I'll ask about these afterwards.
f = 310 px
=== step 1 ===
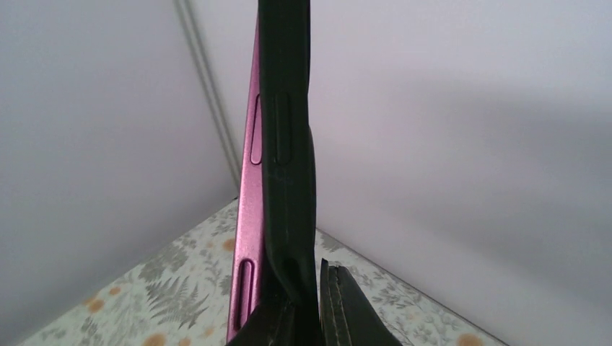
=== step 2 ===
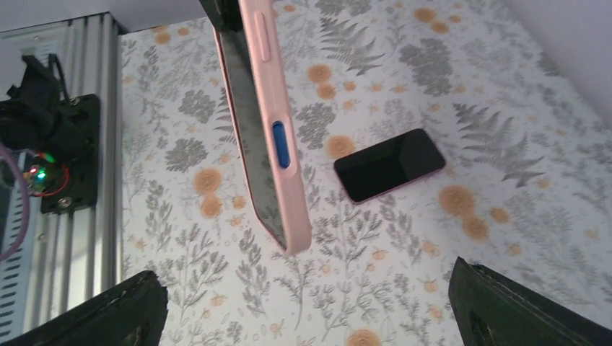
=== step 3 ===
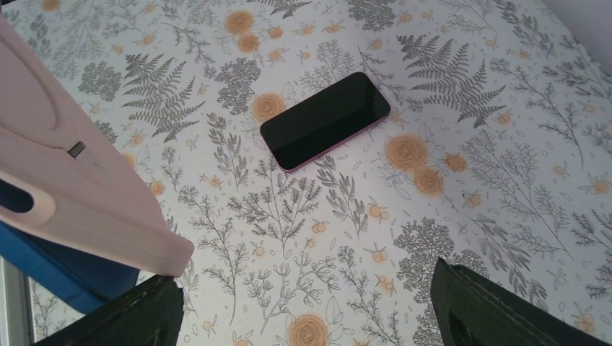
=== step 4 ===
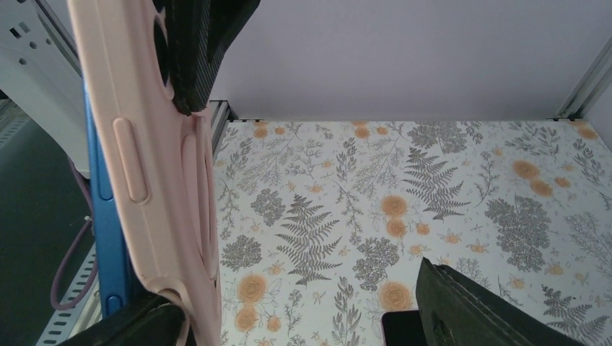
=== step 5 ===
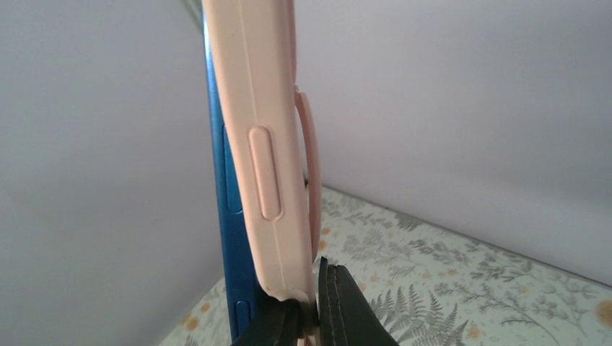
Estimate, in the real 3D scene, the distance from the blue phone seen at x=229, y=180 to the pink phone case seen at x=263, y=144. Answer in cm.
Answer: 1.3 cm
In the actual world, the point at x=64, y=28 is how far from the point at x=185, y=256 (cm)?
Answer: 48.2 cm
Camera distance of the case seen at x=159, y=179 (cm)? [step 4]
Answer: 6.4 cm
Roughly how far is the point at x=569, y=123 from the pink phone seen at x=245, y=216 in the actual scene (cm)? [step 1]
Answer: 33.3 cm
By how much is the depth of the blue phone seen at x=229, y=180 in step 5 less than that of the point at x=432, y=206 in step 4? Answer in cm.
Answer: 43.2 cm
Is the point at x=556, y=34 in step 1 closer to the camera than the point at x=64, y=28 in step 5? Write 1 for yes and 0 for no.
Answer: 1
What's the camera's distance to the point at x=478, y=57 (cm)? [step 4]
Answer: 56.4 cm
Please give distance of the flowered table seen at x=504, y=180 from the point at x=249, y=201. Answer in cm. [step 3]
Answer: 28.0 cm
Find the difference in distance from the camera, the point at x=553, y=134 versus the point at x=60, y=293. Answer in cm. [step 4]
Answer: 11.5 cm
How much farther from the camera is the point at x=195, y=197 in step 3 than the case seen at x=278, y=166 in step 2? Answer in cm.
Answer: 23.5 cm
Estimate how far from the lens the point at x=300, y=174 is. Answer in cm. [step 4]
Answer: 55.5 cm
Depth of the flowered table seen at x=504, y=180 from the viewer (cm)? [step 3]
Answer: 33.3 cm
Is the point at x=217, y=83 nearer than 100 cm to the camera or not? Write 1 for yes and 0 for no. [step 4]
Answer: 1
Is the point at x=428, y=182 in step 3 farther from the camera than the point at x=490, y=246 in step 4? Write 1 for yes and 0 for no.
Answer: 0
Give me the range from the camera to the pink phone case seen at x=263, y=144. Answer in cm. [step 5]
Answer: 5.2 cm
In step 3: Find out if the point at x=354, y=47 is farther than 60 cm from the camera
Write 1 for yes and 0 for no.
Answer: 0
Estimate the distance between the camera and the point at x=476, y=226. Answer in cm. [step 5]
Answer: 51.1 cm
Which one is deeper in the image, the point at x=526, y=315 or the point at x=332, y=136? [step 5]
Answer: The point at x=332, y=136
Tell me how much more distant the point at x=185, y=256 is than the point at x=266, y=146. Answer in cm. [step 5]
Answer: 65.3 cm
